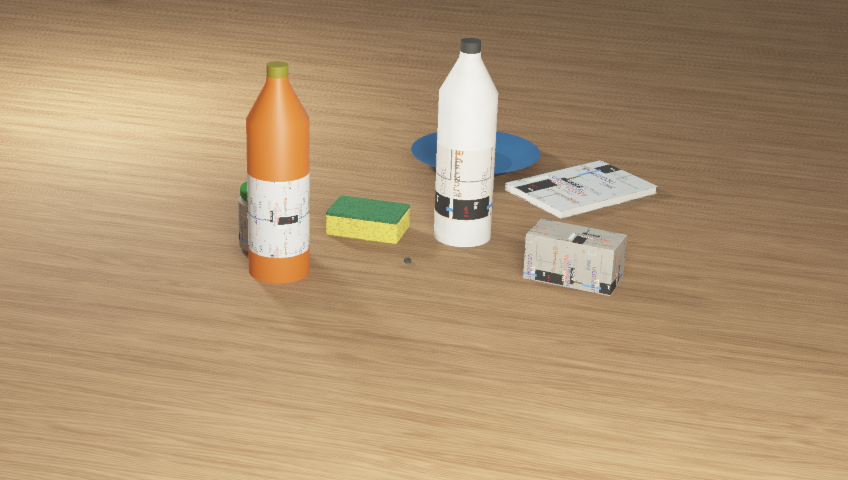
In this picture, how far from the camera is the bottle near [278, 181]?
2.03 meters.
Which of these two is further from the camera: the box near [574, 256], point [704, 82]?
Point [704, 82].
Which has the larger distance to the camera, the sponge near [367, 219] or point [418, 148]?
Point [418, 148].
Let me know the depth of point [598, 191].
2.43 meters.
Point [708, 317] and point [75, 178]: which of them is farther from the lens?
Point [75, 178].
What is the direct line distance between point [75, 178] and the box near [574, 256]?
0.88 meters.
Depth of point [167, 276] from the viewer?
2.10 meters.
